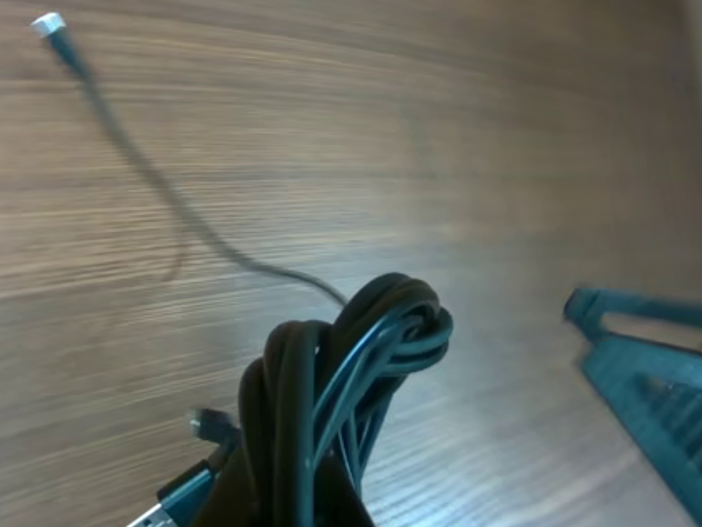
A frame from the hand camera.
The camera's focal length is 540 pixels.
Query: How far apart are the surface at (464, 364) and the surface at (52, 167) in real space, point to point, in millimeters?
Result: 318 mm
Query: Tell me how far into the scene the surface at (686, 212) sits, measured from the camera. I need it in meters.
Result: 0.70 m
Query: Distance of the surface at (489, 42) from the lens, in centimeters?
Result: 51 cm
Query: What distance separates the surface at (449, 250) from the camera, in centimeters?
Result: 44 cm
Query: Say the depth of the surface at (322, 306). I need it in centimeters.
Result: 36 cm
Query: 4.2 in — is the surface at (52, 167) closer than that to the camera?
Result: no
